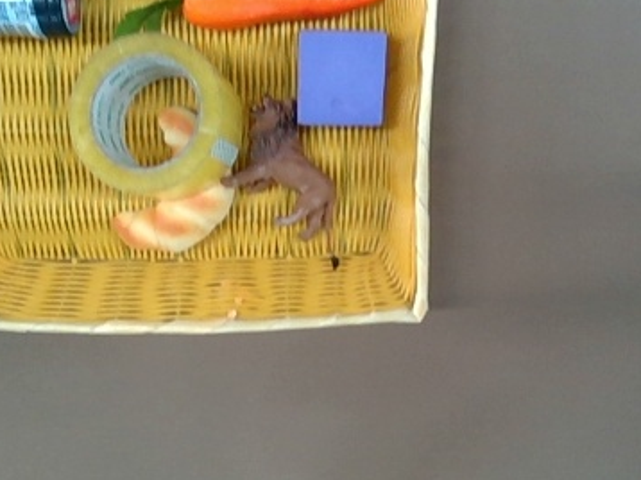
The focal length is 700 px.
Perspective aside, which is smaller, the tape or the purple block at pixel column 341, row 61? -> purple block
Which direction in the image, down or up, should the yellow basket at pixel column 11, row 244 be moved toward the purple block at pixel column 341, row 61? -> up
For a robot that picked up the yellow basket at pixel column 11, row 244, which way would it carry it to reach the purple block at pixel column 341, row 61, left or right in the frame? -> right
Given the location of the yellow basket at pixel column 11, row 244, what camera-frame translation (left/right, up/down, forward/back) would bring the tape at pixel column 135, row 61 to it? Use centimetres. Positive means right and up and forward. -> -12.9, -12.6, +8.4
